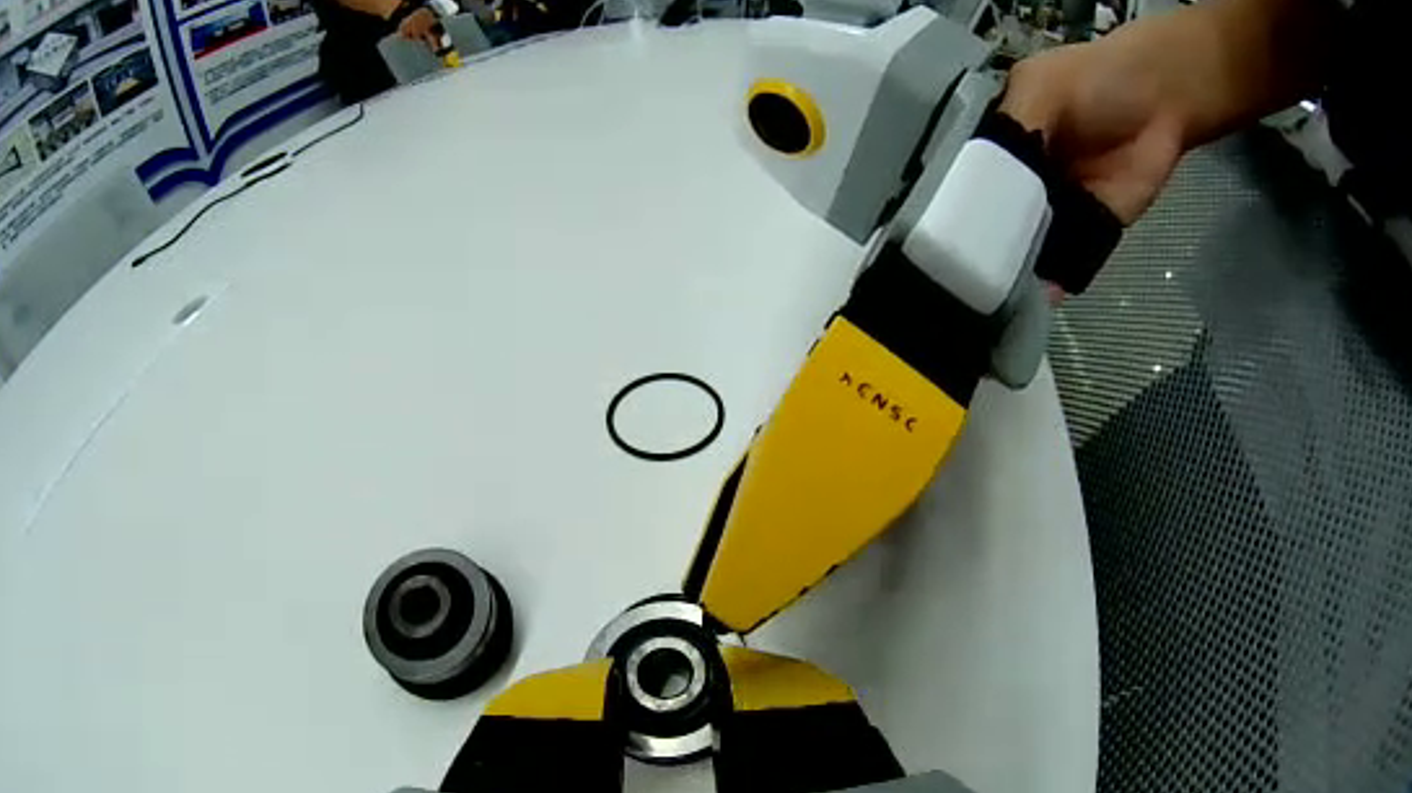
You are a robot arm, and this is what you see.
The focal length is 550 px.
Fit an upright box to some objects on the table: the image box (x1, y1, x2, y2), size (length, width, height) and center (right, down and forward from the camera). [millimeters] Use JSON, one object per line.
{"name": "black cylindrical part", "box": [363, 549, 513, 700], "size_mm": [42, 41, 22], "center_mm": [-74, 67, 133]}

